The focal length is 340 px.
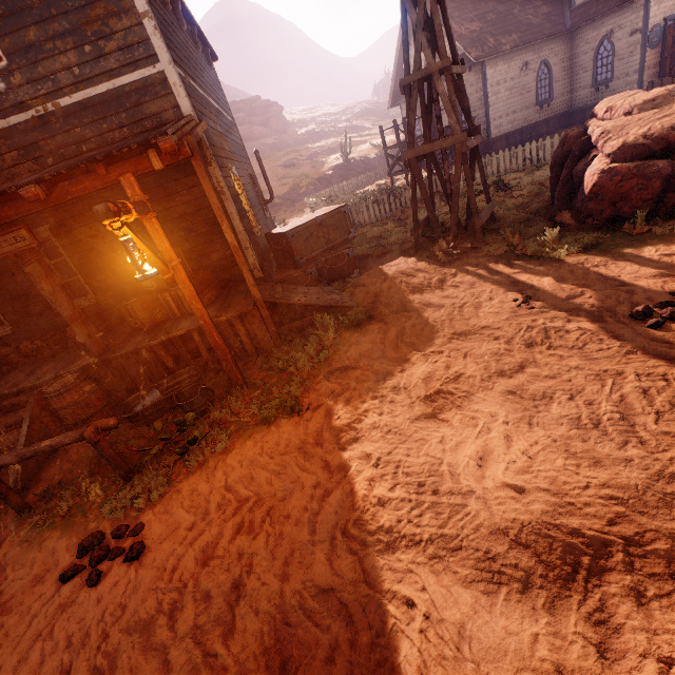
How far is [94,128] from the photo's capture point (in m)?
6.16

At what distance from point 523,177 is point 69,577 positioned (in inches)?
609

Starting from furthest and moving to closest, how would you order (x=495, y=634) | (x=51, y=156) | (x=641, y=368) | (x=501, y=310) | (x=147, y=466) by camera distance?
1. (x=51, y=156)
2. (x=501, y=310)
3. (x=147, y=466)
4. (x=641, y=368)
5. (x=495, y=634)

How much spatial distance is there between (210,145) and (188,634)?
777cm

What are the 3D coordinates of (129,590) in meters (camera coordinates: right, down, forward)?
(-1.93, 2.34, 3.13)

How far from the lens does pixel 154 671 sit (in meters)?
2.52

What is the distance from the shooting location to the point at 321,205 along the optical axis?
2192 centimetres

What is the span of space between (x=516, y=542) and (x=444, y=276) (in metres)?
5.40

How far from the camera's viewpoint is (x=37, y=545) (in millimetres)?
3973

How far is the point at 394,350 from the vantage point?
529cm

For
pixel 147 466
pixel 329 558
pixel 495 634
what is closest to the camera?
pixel 495 634

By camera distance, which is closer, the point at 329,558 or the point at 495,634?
the point at 495,634

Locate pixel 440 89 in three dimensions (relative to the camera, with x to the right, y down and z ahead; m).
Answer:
(2.14, -5.18, 7.04)

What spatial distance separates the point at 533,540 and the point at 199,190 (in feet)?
24.7

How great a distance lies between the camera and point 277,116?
53875 mm

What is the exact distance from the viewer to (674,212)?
620 cm

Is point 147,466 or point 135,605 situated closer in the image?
point 135,605

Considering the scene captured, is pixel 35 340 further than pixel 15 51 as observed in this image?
Yes

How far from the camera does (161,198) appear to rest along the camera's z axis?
6801mm

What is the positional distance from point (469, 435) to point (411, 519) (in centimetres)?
108

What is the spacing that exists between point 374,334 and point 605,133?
6453 millimetres

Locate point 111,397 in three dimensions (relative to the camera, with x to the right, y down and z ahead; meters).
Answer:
(-4.33, 1.14, 6.46)

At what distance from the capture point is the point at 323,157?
131 feet
